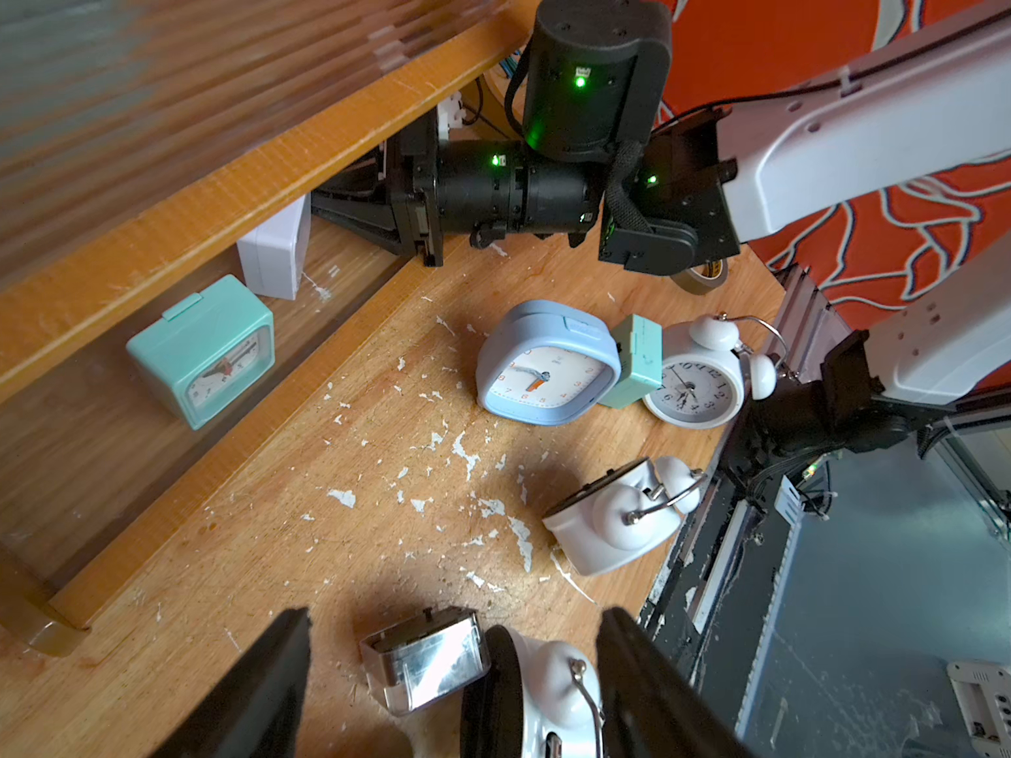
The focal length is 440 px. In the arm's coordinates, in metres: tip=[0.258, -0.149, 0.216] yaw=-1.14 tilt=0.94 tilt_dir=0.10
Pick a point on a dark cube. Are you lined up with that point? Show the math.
Dark cube: pixel (420, 662)
Going straight down, the gripper lands at: (316, 595)
Offset right in the image: about 0.048 m
Offset up in the image: about -0.028 m
Image right, in the arm's axes = (cos(yaw), sin(yaw)) = (cos(-1.14), sin(-1.14)) = (0.418, -0.909)
Image up, in the arm's axes = (-sin(yaw), cos(yaw)) = (0.909, 0.418)
Move = offset right * image right + offset up * image up = 0.048 * (0.418, -0.909) + (-0.028) * (0.909, 0.418) = (-0.005, -0.055) m
New position = tip + move = (0.258, -0.149) + (-0.005, -0.055) = (0.253, -0.204) m
Length of the move = sqrt((-0.005)^2 + (-0.055)^2) = 0.055 m
Lined up (within 0.02 m)? 0.055 >= 0.02, so no
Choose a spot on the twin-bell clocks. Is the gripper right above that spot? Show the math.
Twin-bell clocks: pixel (527, 712)
Going straight down, the gripper lands at: (316, 595)
Offset right in the image: about 0.091 m
Offset up in the image: about -0.045 m
Image right, in the arm's axes = (cos(yaw), sin(yaw)) = (cos(-1.14), sin(-1.14)) = (0.418, -0.909)
Image up, in the arm's axes = (-sin(yaw), cos(yaw)) = (0.909, 0.418)
Move = offset right * image right + offset up * image up = 0.091 * (0.418, -0.909) + (-0.045) * (0.909, 0.418) = (-0.003, -0.102) m
New position = tip + move = (0.258, -0.149) + (-0.003, -0.102) = (0.255, -0.251) m
Length of the move = sqrt((-0.003)^2 + (-0.102)^2) = 0.102 m
Lined up (within 0.02 m)? 0.102 >= 0.02, so no
